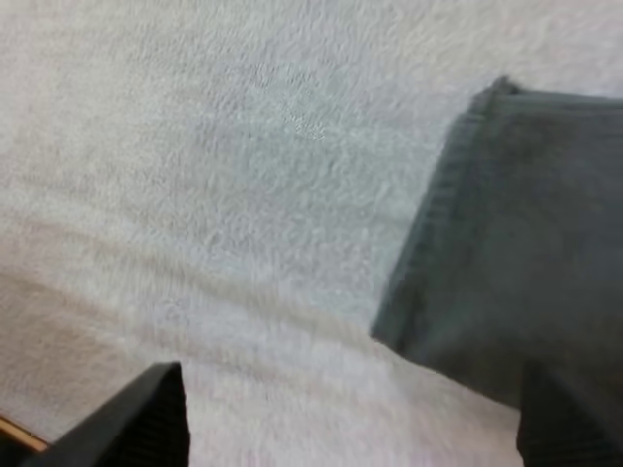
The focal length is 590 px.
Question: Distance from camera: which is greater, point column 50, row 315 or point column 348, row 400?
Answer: That's point column 50, row 315.

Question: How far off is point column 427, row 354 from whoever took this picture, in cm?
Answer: Roughly 29.7 cm.

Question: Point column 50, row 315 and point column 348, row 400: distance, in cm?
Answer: Somewhere around 25.1 cm.

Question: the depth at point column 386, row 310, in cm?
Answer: Roughly 31.3 cm.

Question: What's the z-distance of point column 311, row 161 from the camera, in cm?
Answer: That's 35.1 cm.

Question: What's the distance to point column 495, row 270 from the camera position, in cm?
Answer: Point column 495, row 270 sits about 28.6 cm away.

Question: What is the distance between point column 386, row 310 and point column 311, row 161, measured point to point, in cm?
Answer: Approximately 10.1 cm.

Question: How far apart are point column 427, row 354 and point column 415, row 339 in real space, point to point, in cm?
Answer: It comes to 1.0 cm.

